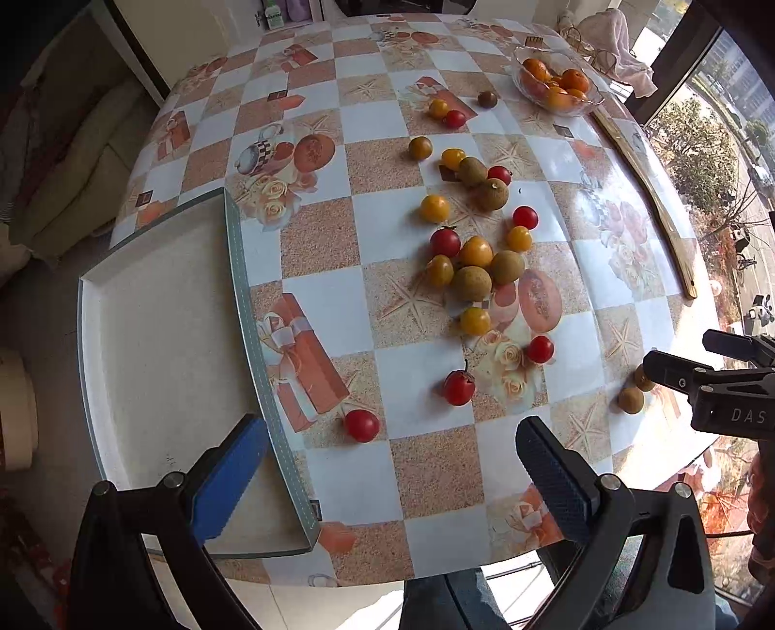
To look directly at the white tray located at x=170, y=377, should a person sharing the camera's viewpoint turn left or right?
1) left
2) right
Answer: 1)
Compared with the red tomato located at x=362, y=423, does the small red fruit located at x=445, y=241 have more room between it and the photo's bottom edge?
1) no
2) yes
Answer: 2)
